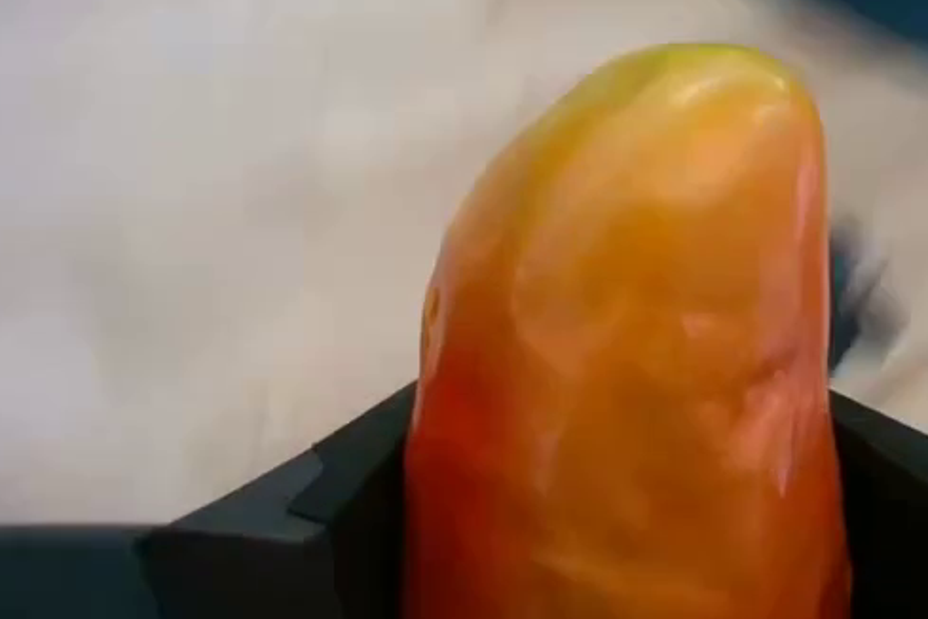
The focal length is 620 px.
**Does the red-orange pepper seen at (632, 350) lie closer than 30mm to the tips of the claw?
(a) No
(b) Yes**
a

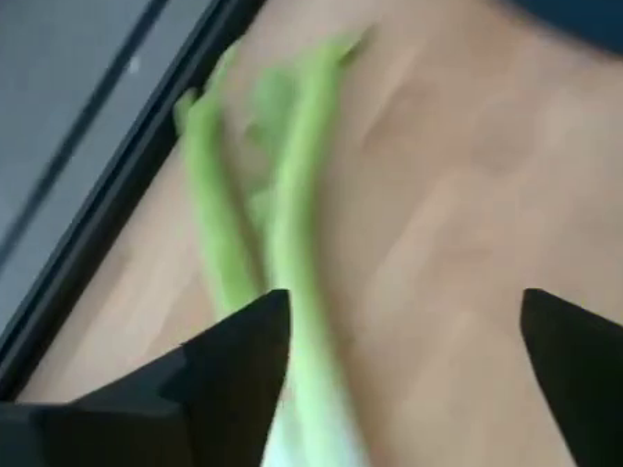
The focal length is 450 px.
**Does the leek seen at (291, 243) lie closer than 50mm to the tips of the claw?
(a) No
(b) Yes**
a

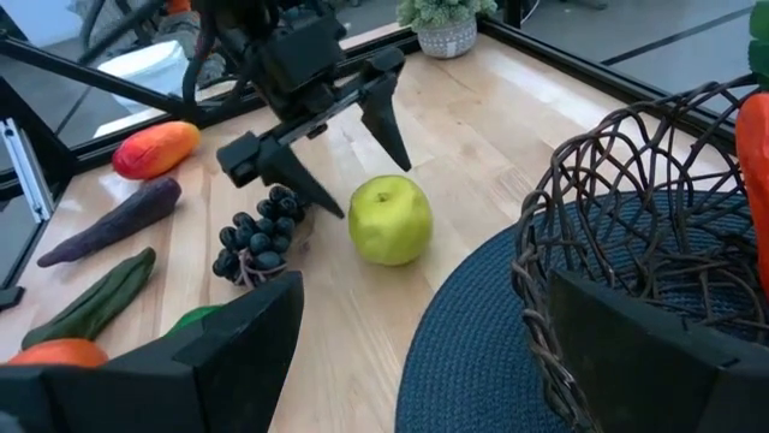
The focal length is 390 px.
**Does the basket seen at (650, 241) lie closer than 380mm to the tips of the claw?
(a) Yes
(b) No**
a

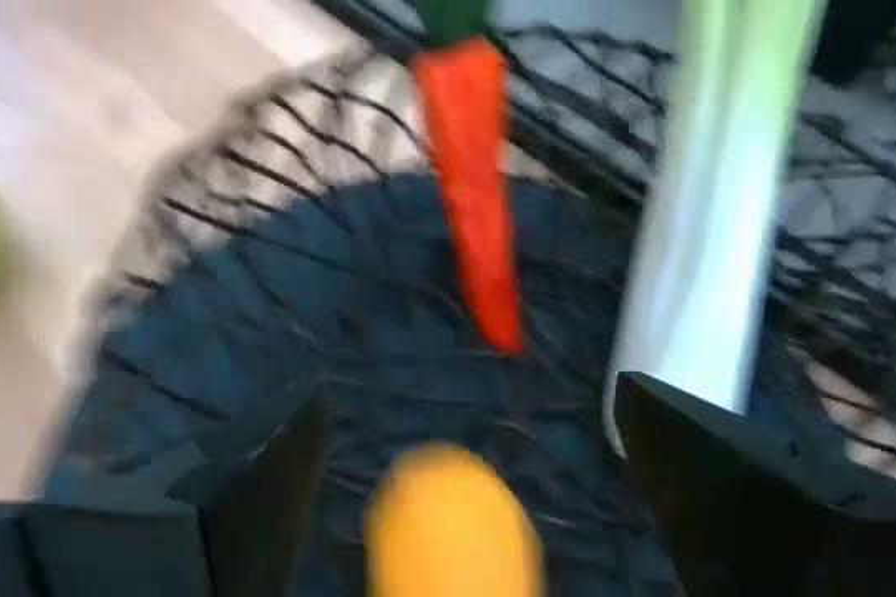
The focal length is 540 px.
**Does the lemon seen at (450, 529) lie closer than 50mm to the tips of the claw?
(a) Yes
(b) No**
b

